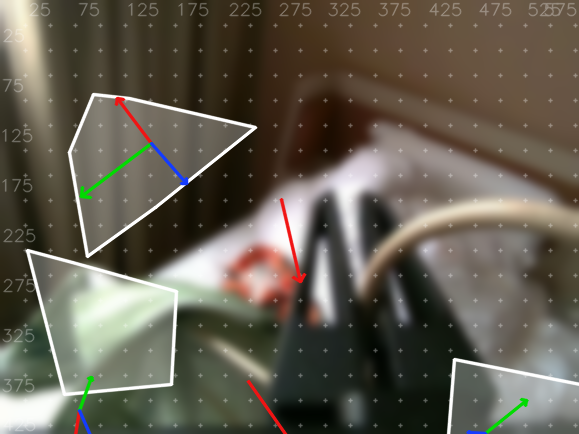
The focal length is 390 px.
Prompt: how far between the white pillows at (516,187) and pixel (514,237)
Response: Approximately 0.7 feet

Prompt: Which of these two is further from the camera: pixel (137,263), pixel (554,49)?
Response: Pixel (137,263)

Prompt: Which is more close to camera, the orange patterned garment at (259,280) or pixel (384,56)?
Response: The orange patterned garment at (259,280)

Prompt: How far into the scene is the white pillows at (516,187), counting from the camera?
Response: Approximately 4.3 feet

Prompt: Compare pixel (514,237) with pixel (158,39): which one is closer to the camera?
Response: Pixel (514,237)

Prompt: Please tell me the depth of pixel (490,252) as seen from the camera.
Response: Approximately 4.0 feet

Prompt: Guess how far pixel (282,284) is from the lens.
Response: Approximately 3.6 feet

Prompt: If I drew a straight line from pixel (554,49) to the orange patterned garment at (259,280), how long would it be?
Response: Approximately 4.3 feet

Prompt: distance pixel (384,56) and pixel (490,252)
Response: Approximately 3.1 feet

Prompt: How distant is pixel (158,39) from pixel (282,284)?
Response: Approximately 4.1 feet

